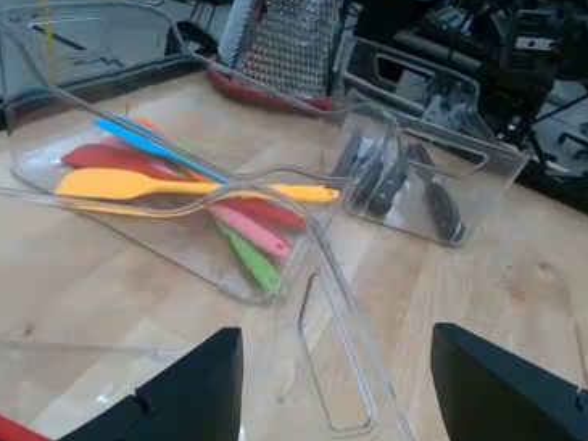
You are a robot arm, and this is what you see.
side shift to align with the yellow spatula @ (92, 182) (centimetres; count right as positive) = -15.1
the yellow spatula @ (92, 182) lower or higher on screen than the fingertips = higher
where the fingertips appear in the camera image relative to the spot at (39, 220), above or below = below
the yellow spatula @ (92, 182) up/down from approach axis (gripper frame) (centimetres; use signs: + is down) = 2.7
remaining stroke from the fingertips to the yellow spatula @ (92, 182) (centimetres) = 27.6
